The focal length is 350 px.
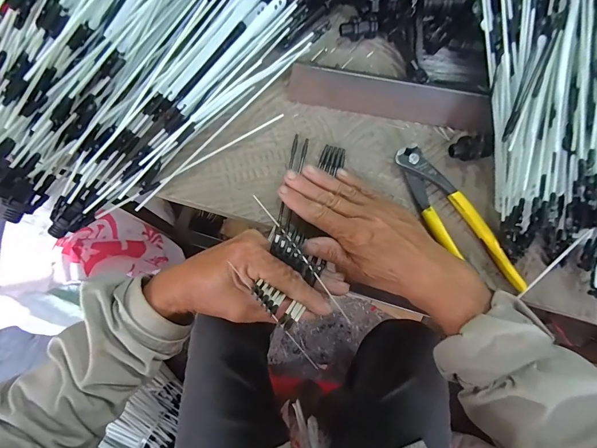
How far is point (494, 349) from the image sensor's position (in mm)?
250

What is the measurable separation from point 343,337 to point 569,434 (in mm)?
883

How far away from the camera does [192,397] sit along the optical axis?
499 mm

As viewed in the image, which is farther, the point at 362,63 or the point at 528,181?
the point at 362,63

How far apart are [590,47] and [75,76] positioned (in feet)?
1.374

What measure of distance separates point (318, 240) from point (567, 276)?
238mm

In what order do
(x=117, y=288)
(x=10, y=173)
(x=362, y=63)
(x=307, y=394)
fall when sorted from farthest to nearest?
1. (x=307, y=394)
2. (x=362, y=63)
3. (x=117, y=288)
4. (x=10, y=173)

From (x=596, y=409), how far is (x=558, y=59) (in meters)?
0.269

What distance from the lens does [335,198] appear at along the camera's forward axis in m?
0.308

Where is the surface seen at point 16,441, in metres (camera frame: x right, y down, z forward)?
(-0.204, 0.158, 0.252)

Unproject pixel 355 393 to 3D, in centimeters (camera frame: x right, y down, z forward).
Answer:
(9.5, 28.3, 58.2)

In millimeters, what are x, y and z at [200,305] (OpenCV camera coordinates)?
(-74, 61, 264)

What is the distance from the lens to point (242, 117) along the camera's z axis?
1.146 ft

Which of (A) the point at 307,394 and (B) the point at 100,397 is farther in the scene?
(A) the point at 307,394

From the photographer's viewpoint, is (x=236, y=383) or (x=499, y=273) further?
(x=236, y=383)

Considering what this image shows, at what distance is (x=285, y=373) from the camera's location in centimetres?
106.1

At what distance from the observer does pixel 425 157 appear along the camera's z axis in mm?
347

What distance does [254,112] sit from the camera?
1.157ft

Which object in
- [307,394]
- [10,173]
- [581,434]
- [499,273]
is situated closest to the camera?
[581,434]

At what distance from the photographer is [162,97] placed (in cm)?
30.0

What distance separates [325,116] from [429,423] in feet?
1.465

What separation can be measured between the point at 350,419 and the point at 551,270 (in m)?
0.389

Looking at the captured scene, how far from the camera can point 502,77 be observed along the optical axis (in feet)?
1.047
